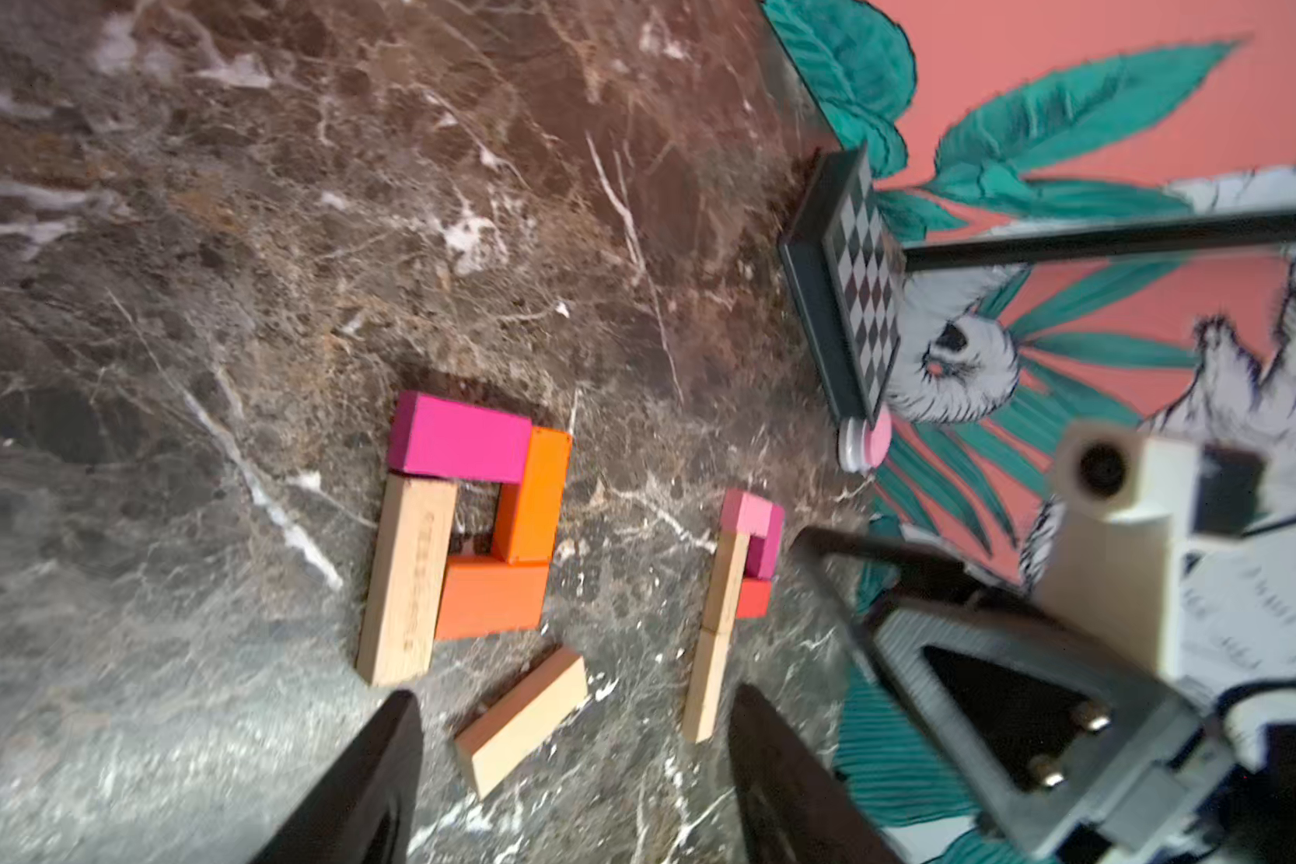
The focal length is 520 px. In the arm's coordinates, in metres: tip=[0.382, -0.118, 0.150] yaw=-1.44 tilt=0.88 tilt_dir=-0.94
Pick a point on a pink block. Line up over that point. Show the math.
Pink block: pixel (451, 439)
Spot straight below the gripper: (298, 546)
Gap right in the picture ≈ 0.054 m
Gap up in the picture ≈ 0.032 m
Picture right, in the arm's axes = (cos(yaw), sin(yaw)) = (cos(-1.44), sin(-1.44)) = (0.130, -0.991)
Picture up, in the arm's axes = (-sin(yaw), cos(yaw)) = (0.991, 0.130)
Move = gap right · picture right + gap up · picture up = 0.054 · (0.130, -0.991) + 0.032 · (0.991, 0.130) = (0.039, -0.049) m
Goal = tip + move = (0.382, -0.118) + (0.039, -0.049) = (0.421, -0.167) m
Length of the move = √(0.039² + (-0.049)²) = 0.063 m
Already lined up (within 0.02 m)? 0.063 ≥ 0.02, so no
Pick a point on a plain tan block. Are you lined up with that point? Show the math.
Plain tan block: pixel (502, 737)
Spot straight below the gripper: (298, 546)
Gap right in the picture ≈ 0.082 m
Gap up in the picture ≈ -0.106 m
Picture right, in the arm's axes = (cos(yaw), sin(yaw)) = (cos(-1.44), sin(-1.44)) = (0.130, -0.991)
Picture up, in the arm's axes = (-sin(yaw), cos(yaw)) = (0.991, 0.130)
Move = gap right · picture right + gap up · picture up = 0.082 · (0.130, -0.991) + (-0.106) · (0.991, 0.130) = (-0.094, -0.095) m
Goal = tip + move = (0.382, -0.118) + (-0.094, -0.095) = (0.288, -0.213) m
Length of the move = √((-0.094)² + (-0.095)²) = 0.134 m
Lined up (within 0.02 m)? 0.134 ≥ 0.02, so no
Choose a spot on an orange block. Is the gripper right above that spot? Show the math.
Orange block: pixel (529, 514)
Spot straight below the gripper: (298, 546)
Gap right in the picture ≈ 0.096 m
Gap up in the picture ≈ -0.006 m, after correcting for the viewing angle (in raw pixels, the point is above the landing spot)
Picture right, in the arm's axes = (cos(yaw), sin(yaw)) = (cos(-1.44), sin(-1.44)) = (0.130, -0.991)
Picture up, in the arm's axes = (-sin(yaw), cos(yaw)) = (0.991, 0.130)
Move = gap right · picture right + gap up · picture up = 0.096 · (0.130, -0.991) + (-0.006) · (0.991, 0.130) = (0.007, -0.096) m
Goal = tip + move = (0.382, -0.118) + (0.007, -0.096) = (0.389, -0.214) m
Length of the move = √(0.007² + (-0.096)²) = 0.096 m
Lined up (within 0.02 m)? 0.096 ≥ 0.02, so no
